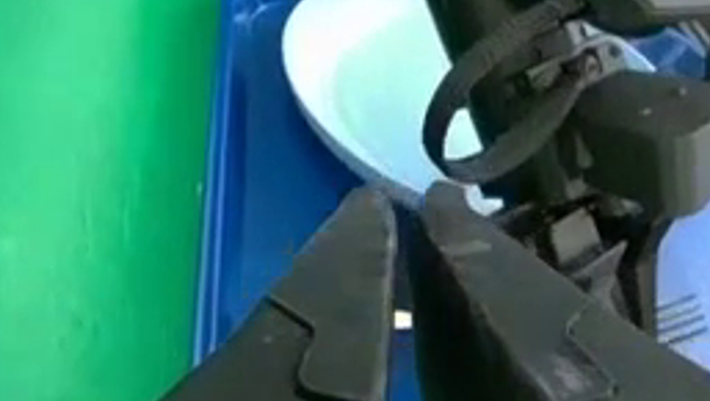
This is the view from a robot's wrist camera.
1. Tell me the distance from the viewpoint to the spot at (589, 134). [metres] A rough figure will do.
I'd estimate 0.33m.
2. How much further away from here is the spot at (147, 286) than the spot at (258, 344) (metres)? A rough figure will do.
0.34m, approximately.
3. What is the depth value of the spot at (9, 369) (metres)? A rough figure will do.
Approximately 0.36m.
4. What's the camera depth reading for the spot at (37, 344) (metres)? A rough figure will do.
Roughly 0.37m from the viewpoint.
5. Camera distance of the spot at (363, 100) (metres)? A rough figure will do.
Depth: 0.52m.
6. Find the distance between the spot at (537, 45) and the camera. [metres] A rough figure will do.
Close to 0.33m.
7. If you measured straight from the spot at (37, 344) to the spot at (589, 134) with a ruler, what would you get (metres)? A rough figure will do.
My estimate is 0.23m.
